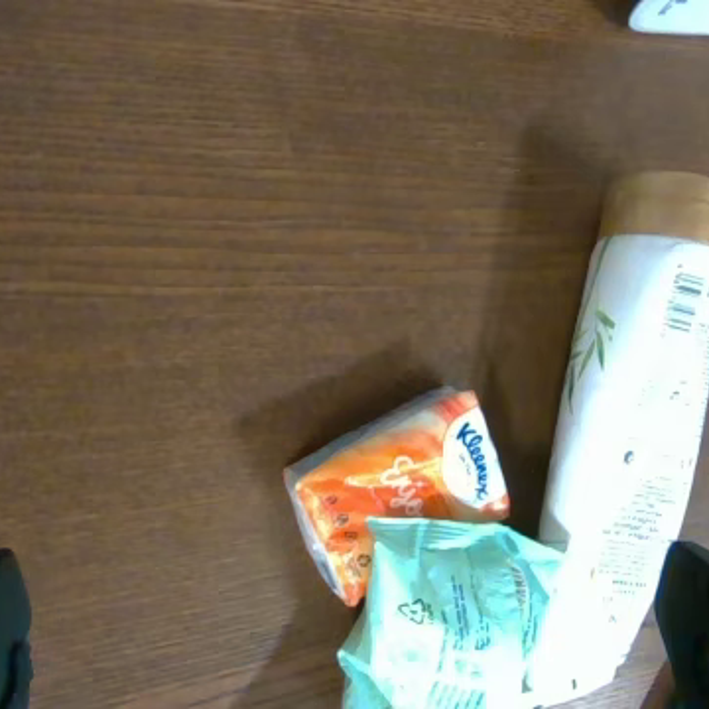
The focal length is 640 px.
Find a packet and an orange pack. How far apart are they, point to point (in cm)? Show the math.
Packet: at (434, 652), depth ≈ 21.3 cm
Orange pack: at (412, 465), depth ≈ 22.5 cm
Gap across the image ≈ 6.1 cm
Depth gap = 22.5 - 21.3 = 1.2 cm
Total distance = √(gap across the image² + depth gap²) = √(6.1² + 1.2²) = 6.2 cm
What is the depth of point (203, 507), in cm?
23.1
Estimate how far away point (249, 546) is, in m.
0.236
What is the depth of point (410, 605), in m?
0.212
